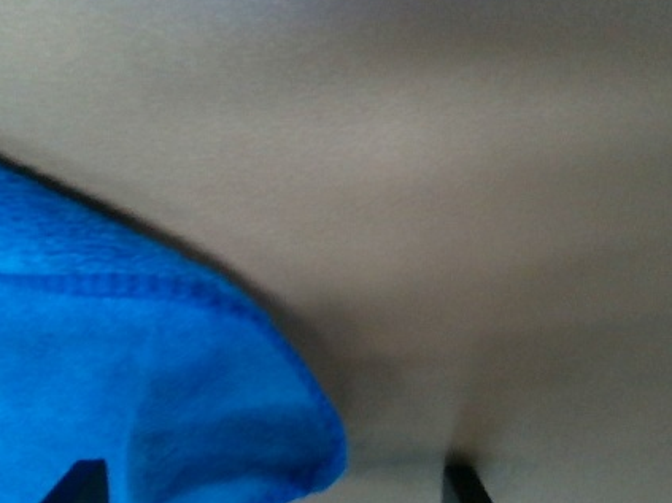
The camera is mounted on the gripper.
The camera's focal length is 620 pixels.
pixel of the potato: No potato visible.
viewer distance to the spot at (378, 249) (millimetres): 125
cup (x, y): Not visible.
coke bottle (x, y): Coke bottle not visible.
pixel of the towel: (18, 383)
